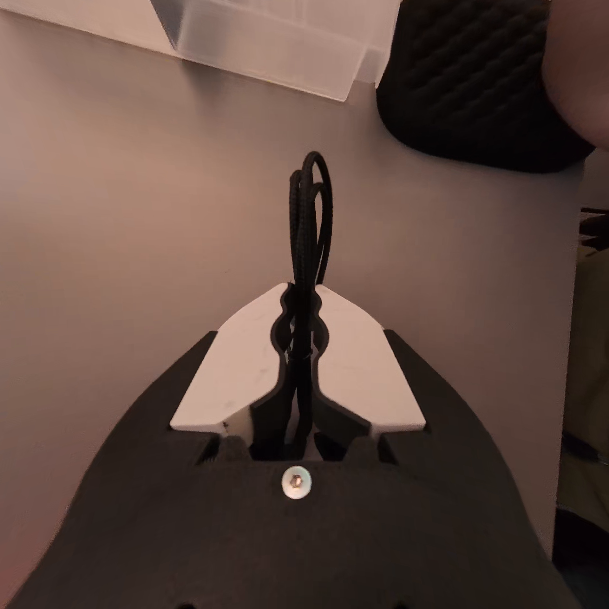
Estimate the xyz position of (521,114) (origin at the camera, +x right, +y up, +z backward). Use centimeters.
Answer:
(16.2, 14.2, -19.1)

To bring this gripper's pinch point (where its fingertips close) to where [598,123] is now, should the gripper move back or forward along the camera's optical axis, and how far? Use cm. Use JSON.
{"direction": "forward", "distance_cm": 2.3}

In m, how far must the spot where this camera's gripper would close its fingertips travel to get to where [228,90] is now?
0.175

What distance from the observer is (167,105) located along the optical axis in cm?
19.3

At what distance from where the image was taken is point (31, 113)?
0.186 metres

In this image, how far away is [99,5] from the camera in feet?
0.542

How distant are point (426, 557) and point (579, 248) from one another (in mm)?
458

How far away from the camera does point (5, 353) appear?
7.08 inches

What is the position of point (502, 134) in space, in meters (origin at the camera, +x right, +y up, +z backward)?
(0.148, 0.127, -0.190)

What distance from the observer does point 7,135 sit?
18.4 cm

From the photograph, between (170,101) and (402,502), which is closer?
(402,502)

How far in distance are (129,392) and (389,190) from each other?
25.0 cm

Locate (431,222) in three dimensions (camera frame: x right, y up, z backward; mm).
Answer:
(103, 66, -206)

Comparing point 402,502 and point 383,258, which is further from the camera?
point 383,258

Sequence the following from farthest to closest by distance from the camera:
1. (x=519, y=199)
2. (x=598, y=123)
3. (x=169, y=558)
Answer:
(x=519, y=199) → (x=598, y=123) → (x=169, y=558)

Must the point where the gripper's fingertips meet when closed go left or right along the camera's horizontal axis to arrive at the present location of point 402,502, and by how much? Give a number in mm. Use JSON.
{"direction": "right", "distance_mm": 18}

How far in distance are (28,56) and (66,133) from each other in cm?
6.2

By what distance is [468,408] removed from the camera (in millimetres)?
68

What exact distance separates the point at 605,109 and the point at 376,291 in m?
0.176

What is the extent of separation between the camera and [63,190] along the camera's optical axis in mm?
186

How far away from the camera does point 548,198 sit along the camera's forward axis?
0.699ft

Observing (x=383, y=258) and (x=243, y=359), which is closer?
(x=243, y=359)

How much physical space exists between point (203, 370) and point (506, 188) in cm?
26.5

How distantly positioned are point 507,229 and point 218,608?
0.889 ft

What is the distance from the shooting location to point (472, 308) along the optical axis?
206mm

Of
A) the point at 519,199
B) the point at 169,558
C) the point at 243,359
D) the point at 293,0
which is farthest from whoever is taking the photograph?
the point at 519,199

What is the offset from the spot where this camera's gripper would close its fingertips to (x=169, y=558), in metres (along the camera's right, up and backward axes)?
(-0.021, -0.050, 0.103)
